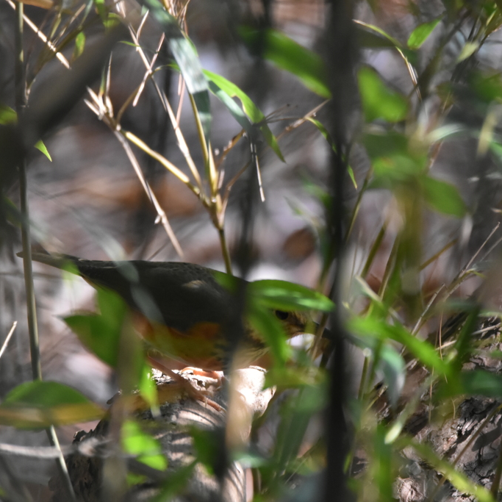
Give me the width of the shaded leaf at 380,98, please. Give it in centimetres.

About 2.4 cm across.

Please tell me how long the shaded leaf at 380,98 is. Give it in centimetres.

Around 4.6 cm, longest side.

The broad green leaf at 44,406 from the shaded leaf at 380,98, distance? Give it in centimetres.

They're about 31.5 cm apart.

